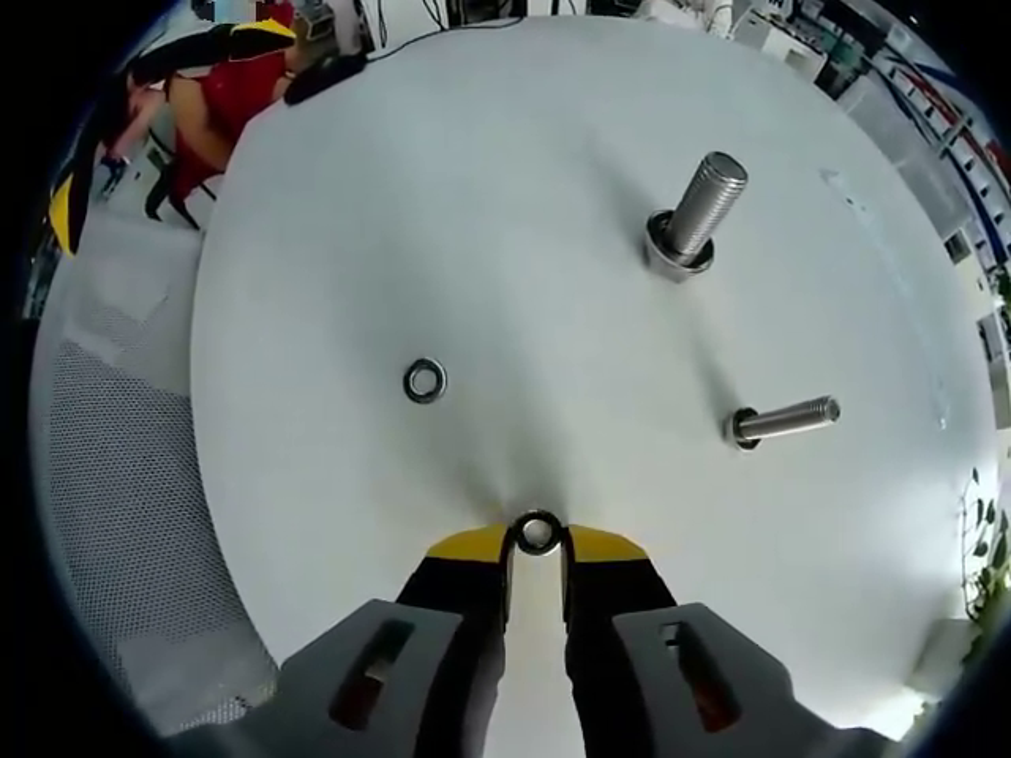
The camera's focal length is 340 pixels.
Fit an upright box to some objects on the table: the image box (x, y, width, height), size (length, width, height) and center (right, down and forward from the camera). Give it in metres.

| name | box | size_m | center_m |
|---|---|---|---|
| large silver bolt | [646, 152, 103, 129] | [0.035, 0.027, 0.068] | [0.077, -0.064, 0.116] |

